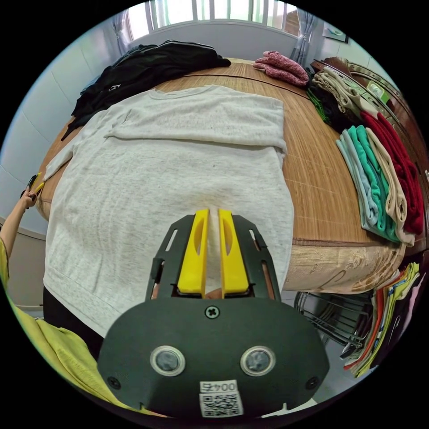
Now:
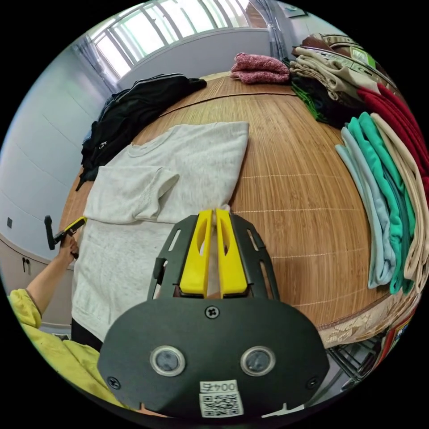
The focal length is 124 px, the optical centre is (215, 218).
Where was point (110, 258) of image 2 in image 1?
[125, 182]
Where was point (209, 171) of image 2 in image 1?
[264, 120]
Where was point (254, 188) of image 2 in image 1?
[291, 144]
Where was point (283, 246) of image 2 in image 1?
[314, 181]
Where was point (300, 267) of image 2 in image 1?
[326, 197]
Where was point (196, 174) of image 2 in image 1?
[253, 118]
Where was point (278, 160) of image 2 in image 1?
[302, 134]
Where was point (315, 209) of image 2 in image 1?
[327, 168]
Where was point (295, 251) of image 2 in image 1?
[321, 186]
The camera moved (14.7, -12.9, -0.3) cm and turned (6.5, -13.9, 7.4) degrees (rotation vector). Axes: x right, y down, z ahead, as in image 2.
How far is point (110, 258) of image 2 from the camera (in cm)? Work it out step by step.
Same point in image 1: (125, 182)
Lens distortion: too large to triangulate
Estimated depth ≈ 24.6 cm
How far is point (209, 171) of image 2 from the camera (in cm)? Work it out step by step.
Same point in image 1: (264, 120)
Lens distortion: too large to triangulate
Estimated depth ≈ 21.5 cm
